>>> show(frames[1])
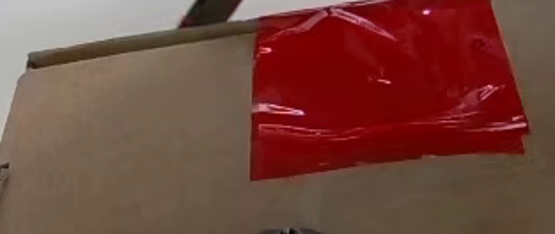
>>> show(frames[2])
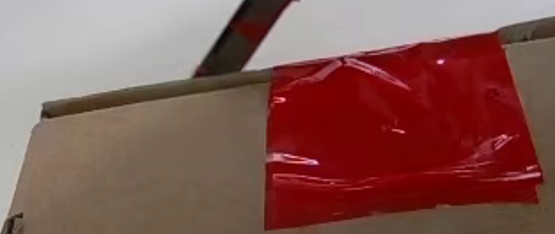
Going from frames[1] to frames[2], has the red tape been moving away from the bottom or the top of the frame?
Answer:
the top
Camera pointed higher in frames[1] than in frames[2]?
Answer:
no
